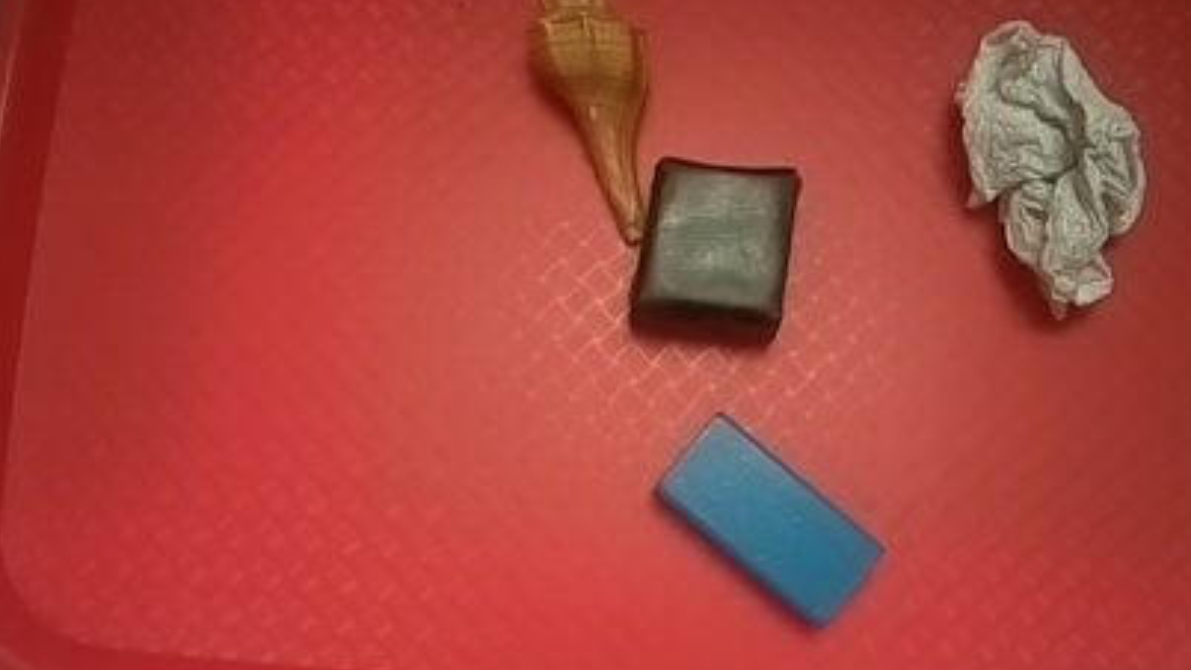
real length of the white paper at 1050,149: 7 centimeters
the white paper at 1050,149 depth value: 28 centimeters
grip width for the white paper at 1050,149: 4 centimeters
